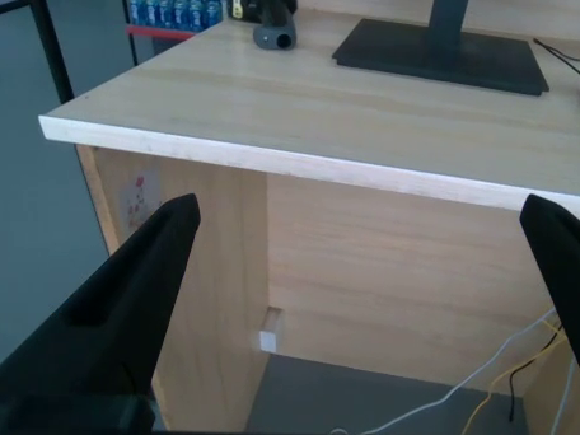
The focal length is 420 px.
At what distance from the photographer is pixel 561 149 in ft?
0.996

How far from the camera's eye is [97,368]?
7.4cm

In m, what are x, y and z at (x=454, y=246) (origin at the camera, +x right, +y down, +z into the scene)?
(0.334, 0.059, 0.811)

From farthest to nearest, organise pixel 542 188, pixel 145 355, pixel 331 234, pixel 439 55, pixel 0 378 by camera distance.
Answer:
pixel 331 234 > pixel 439 55 > pixel 542 188 > pixel 145 355 > pixel 0 378

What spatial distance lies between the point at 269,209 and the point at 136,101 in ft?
1.757

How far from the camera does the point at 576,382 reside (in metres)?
0.804

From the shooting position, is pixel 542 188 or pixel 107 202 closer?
pixel 542 188

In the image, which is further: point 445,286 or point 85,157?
point 445,286

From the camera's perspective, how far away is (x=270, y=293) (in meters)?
1.007

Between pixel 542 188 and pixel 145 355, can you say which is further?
pixel 542 188

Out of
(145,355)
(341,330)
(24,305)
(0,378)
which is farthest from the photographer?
(24,305)

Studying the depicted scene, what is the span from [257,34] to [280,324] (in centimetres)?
73.1

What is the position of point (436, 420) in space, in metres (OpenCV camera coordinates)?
(0.365, 0.505, 0.990)

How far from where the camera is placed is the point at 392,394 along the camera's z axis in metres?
1.038

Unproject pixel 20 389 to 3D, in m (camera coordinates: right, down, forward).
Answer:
(-0.041, 0.027, 0.068)

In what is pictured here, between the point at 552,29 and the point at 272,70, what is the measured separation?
0.440 meters

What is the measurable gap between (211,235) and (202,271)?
0.050 metres

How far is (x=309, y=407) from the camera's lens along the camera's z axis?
1035mm

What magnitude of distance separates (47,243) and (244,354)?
1040 mm

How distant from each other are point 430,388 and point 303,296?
0.421 metres

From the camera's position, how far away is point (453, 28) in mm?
464

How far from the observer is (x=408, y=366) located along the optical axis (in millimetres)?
1052

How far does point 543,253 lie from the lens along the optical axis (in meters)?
0.110
